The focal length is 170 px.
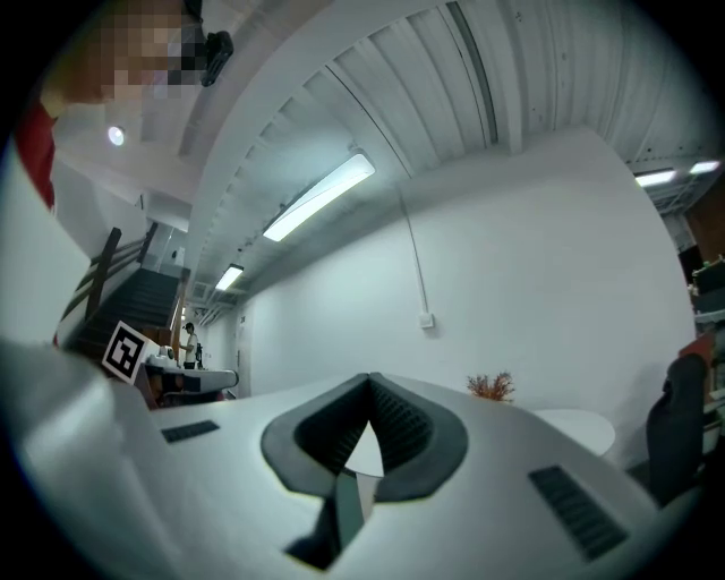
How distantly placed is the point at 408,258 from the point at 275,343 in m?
2.062

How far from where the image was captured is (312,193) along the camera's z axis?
3.612 feet

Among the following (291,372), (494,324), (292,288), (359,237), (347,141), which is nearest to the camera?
(494,324)

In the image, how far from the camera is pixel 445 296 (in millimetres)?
1033

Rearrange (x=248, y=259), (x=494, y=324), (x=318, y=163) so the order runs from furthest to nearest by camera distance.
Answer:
(x=248, y=259)
(x=318, y=163)
(x=494, y=324)

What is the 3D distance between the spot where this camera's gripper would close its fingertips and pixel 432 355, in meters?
1.052

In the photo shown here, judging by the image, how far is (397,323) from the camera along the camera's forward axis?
1.190 metres

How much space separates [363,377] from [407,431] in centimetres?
4.4

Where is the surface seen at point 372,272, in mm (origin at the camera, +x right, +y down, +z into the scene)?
(43, -126, 1428)

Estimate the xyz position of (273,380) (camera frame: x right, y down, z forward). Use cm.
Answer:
(-128.0, 127.3, 199.6)

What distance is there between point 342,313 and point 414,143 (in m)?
1.569

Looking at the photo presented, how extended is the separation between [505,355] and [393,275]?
91.0cm

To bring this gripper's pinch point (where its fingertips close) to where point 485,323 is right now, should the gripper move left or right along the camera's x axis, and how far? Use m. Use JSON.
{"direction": "right", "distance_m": 0.689}

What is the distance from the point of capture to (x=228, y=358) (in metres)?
3.539

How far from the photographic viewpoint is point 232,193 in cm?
131.4

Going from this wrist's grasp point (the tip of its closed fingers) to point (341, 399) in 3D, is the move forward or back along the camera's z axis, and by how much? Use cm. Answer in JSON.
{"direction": "back", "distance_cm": 2.5}

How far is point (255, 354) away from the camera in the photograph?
98.68 inches

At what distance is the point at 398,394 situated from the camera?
8.1 centimetres

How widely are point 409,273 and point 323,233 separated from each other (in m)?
1.296

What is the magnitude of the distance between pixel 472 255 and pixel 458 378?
2.515 feet

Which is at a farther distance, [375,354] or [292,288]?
[292,288]

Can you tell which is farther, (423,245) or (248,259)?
(248,259)

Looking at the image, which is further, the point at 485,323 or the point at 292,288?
the point at 292,288

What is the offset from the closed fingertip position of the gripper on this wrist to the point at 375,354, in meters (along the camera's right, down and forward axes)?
(0.071, 0.448, 1.122)

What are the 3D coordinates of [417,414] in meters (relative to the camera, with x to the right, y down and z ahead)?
(0.023, 0.057, 0.065)

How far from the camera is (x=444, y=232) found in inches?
44.32

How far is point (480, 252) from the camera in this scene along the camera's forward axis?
95.2 centimetres
